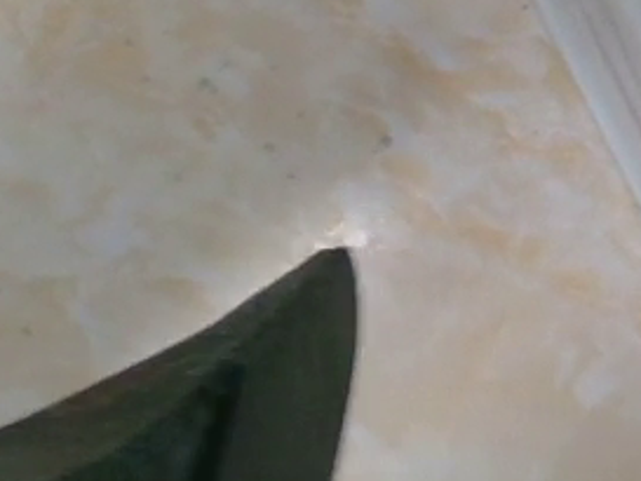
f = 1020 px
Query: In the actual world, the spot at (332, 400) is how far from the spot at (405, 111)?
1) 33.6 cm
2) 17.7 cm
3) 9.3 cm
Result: 2
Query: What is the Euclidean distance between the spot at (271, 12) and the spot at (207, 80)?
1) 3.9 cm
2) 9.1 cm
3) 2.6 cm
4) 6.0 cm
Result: 3
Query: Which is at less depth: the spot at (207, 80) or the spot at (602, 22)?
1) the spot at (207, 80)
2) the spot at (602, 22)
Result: 2
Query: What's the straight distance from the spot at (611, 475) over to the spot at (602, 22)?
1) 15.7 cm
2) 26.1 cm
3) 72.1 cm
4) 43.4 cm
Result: 1
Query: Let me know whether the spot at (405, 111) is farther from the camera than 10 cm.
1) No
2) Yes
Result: 2
